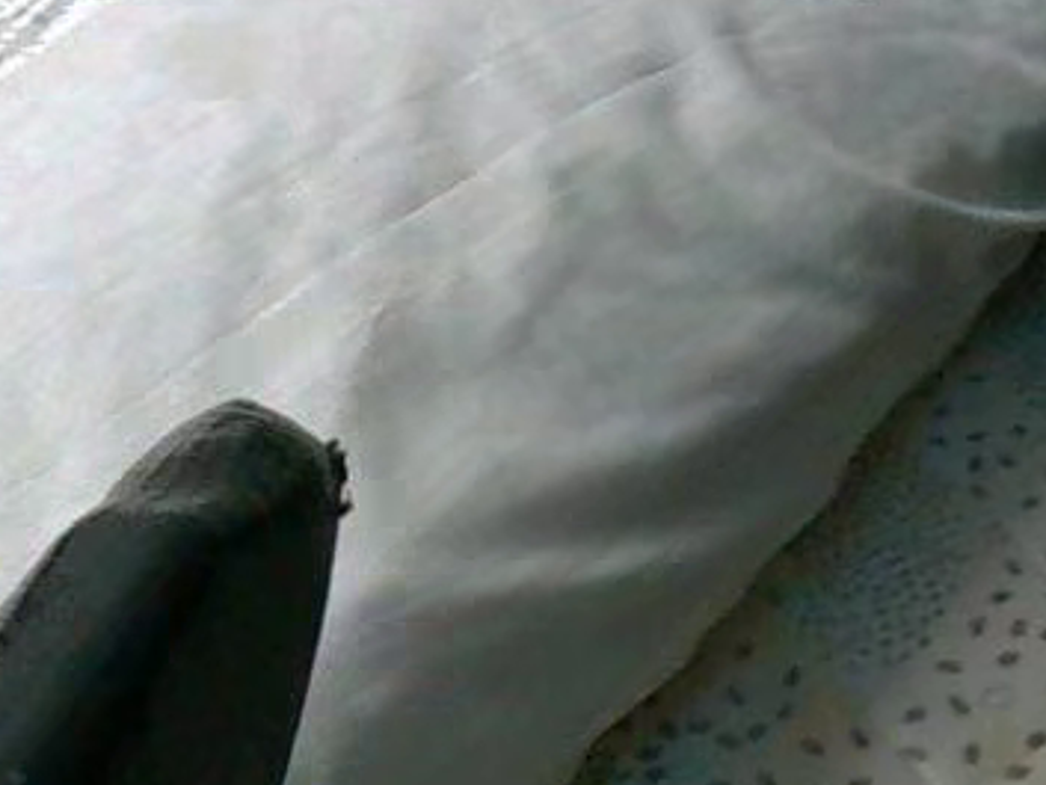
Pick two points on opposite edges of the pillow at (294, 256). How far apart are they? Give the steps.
True size ≈ 27.0 cm
Endpoints: (56, 48), (709, 620)
Size in pixels = √((709 − 56)² + (620 − 48)²) = 868 px
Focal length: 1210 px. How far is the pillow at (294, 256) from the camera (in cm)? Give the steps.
Distance from the camera = focal length × true size / size in pixels = 1210 × 27.0 / 868 = 37.6 cm
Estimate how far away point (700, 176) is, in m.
0.355
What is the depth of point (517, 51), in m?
0.366
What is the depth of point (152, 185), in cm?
32.5
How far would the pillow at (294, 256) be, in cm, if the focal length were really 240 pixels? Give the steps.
Distance from the camera = focal length × true size / size in pixels = 240 × 27.0 / 868 = 7.5 cm
